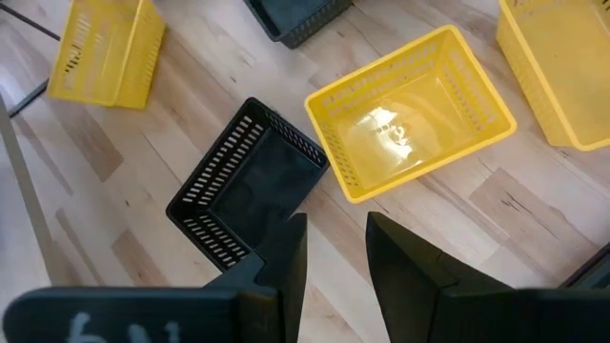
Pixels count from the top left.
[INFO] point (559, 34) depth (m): 0.302
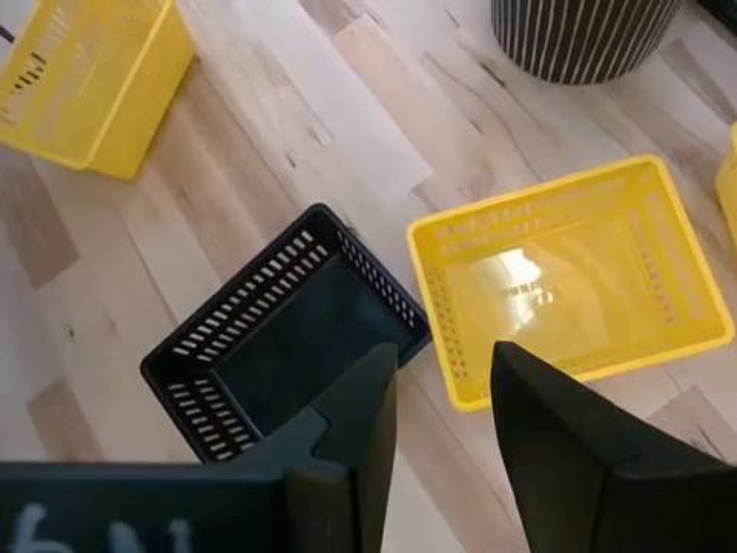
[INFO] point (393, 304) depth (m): 0.333
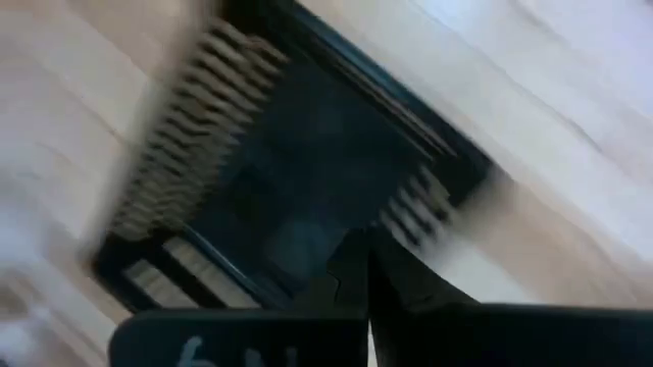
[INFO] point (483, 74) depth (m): 0.139
